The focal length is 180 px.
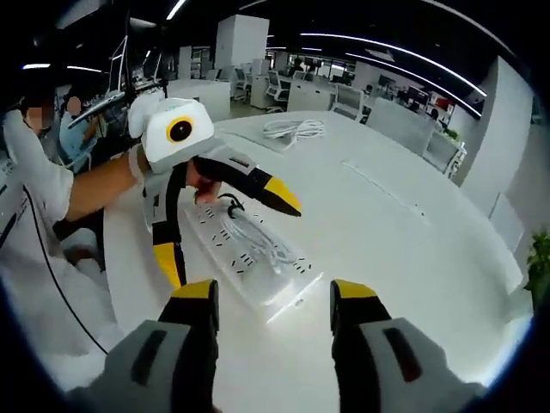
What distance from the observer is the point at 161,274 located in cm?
19.5

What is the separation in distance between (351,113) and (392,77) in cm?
355.1

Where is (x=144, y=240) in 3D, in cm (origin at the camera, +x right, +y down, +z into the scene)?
(-20.1, 5.5, 22.6)

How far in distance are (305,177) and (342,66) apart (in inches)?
227.29

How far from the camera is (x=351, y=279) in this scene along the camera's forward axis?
222 millimetres

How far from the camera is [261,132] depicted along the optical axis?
0.569 metres

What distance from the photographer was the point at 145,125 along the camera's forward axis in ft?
0.433

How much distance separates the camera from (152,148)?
13.8 cm

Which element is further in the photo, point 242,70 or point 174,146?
point 242,70

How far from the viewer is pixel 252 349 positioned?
148 mm

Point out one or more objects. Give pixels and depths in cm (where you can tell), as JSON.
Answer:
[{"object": "power strip", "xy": [249, 258], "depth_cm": 20.3}, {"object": "cable", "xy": [259, 239]}]

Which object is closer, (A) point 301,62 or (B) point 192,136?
(B) point 192,136

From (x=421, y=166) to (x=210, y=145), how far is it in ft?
2.782

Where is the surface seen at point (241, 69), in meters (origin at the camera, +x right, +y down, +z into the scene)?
(-0.769, -3.221, 3.375)

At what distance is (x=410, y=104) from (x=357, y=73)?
74.18 inches

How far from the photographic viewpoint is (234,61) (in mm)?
3441

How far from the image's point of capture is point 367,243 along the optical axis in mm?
272

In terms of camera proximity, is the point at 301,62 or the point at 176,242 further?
the point at 301,62
